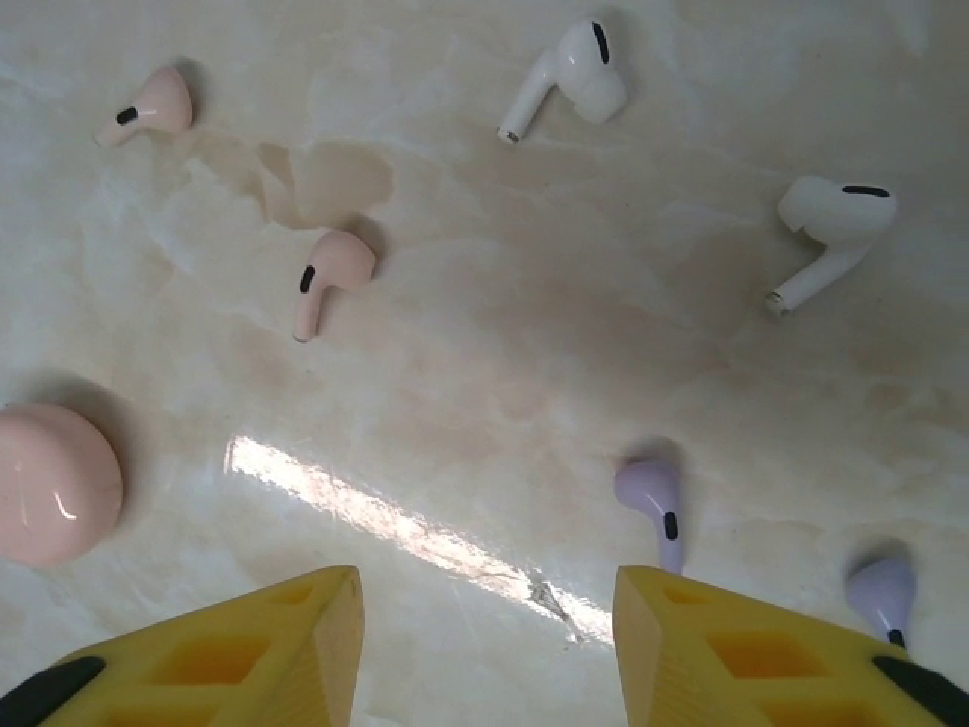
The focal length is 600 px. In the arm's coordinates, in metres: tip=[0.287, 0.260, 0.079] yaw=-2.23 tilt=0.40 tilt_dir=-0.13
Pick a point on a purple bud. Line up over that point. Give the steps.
Purple bud: at (654, 508)
Going straight down, the gripper lands at: (539, 472)
Offset right in the picture ≈ 0.031 m
Offset up in the picture ≈ -0.007 m
Picture right, in the arm's axes = (cos(yaw), sin(yaw)) = (cos(-2.23), sin(-2.23)) = (-0.612, -0.790)
Picture up, in the arm's axes = (-sin(yaw), cos(yaw)) = (0.790, -0.612)
Move = offset right × picture right + offset up × picture up = 0.031 × (-0.612, -0.790) + (-0.007) × (0.790, -0.612) = (-0.025, -0.020) m
New position = tip + move = (0.287, 0.260) + (-0.025, -0.020) = (0.262, 0.240) m
Length of the move = √((-0.025)² + (-0.020)²) = 0.032 m
Lined up before moving (within 0.02 m)? 0.032 ≥ 0.02, so no
